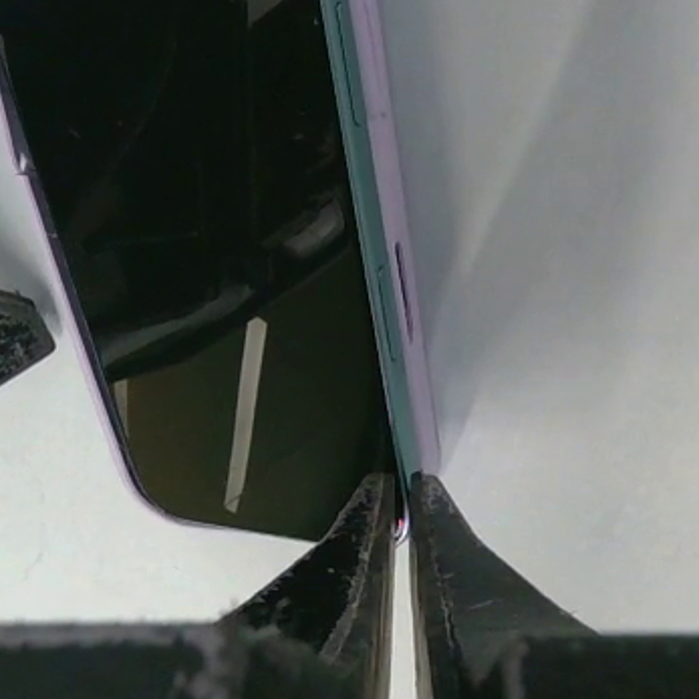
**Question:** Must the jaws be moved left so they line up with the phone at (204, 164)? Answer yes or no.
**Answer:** yes

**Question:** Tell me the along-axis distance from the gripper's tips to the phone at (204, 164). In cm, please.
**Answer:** about 4.1 centimeters

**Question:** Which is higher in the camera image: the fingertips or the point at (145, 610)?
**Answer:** the fingertips

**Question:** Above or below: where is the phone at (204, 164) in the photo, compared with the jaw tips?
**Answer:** above

